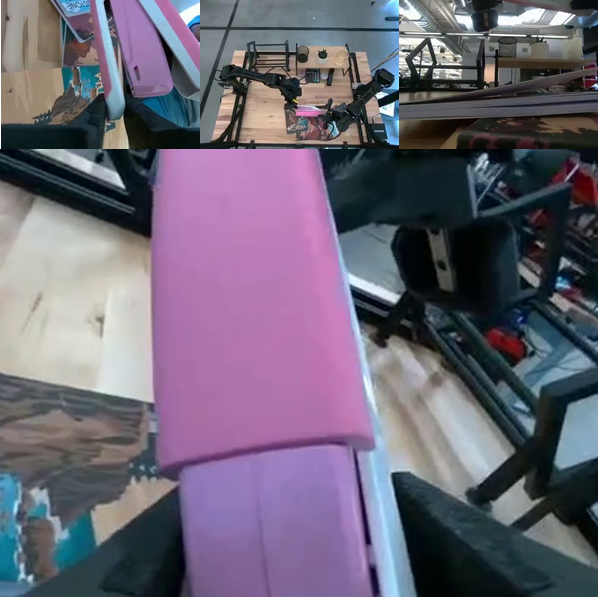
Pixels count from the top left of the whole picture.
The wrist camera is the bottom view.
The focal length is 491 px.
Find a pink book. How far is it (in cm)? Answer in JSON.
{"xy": [248, 328], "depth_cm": 7.9}
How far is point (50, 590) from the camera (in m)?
0.06
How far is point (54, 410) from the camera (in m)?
0.32
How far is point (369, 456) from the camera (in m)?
0.07
